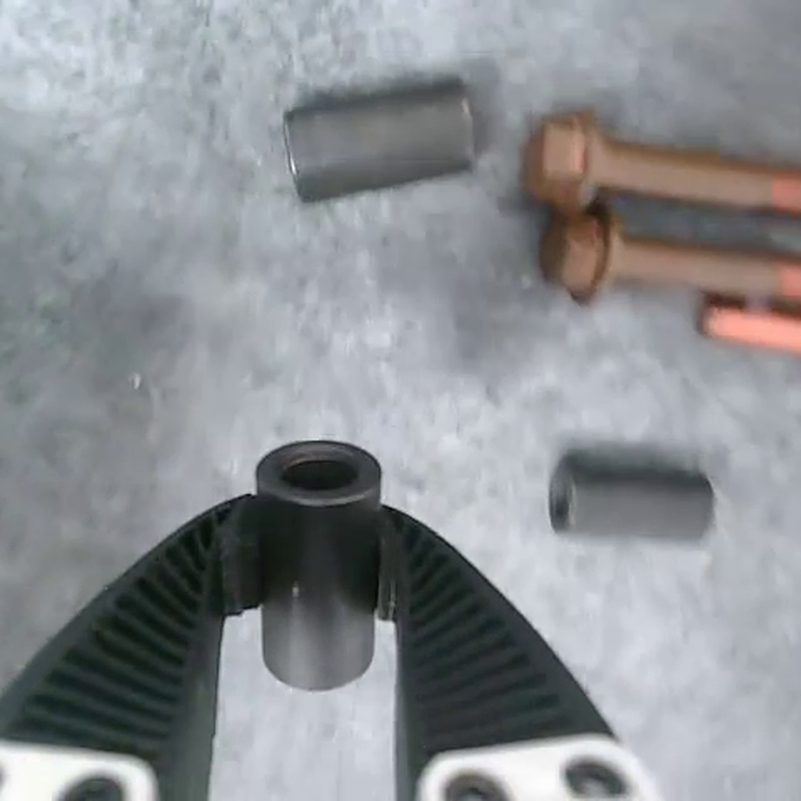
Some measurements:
* **the dark grey cylindrical metal sleeve at [396, 137] measured length:** 3.4 cm
* **viewer distance to the dark grey cylindrical metal sleeve at [396, 137]:** 13.8 cm
* **straight-line distance the dark grey cylindrical metal sleeve at [396, 137] to the bolt at [573, 162]:** 3.3 cm
